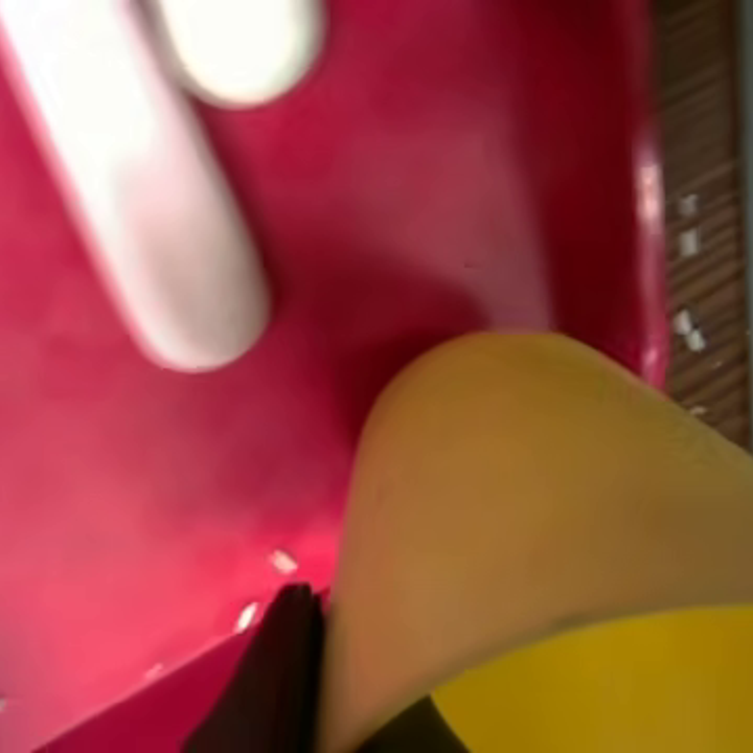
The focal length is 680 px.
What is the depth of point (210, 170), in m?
0.10
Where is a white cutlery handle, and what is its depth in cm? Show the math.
Location: (153, 231)
Opposite edges: (65, 200), (206, 136)
Size in pixels = sqrt((206 - 65)^2 + (200 - 136)^2) = 155 px
Actual size: about 2.2 cm
Depth = focal length * actual size / size in pixels = 680 * 2.2 / 155 = 9.7 cm
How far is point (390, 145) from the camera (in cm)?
11.4
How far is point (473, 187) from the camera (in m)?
0.12
